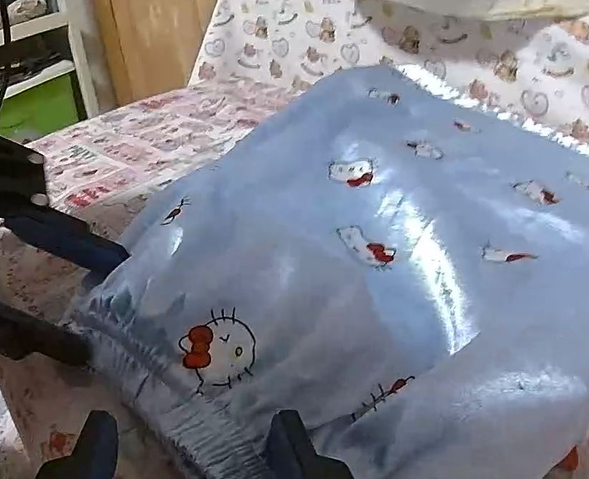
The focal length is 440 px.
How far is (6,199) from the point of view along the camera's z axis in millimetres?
162

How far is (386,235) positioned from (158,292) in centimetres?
11.0

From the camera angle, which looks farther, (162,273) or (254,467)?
(162,273)

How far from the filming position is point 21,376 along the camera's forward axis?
0.153 meters

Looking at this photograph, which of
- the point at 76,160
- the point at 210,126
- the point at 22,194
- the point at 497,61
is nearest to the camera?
the point at 22,194

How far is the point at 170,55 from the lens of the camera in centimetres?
113.4

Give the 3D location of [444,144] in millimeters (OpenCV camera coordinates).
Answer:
(112, -71, 309)

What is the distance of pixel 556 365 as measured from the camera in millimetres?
115

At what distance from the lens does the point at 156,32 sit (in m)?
1.119

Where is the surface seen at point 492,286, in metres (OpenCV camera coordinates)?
(0.079, 0.015, 0.162)

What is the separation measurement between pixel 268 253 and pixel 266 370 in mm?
43

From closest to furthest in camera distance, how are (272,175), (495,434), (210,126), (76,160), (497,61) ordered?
(495,434) → (272,175) → (76,160) → (210,126) → (497,61)

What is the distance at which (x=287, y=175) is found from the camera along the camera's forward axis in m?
0.240

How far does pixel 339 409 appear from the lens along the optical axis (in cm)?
12.2

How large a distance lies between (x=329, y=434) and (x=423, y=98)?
13.53 inches

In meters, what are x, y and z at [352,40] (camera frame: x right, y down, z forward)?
(0.091, -0.272, 0.562)

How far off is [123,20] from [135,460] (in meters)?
1.378

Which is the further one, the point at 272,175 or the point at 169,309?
the point at 272,175

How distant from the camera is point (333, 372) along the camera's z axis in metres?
0.128

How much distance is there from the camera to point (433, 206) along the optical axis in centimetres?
21.5

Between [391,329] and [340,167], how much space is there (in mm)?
136

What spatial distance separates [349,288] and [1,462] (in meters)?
0.212
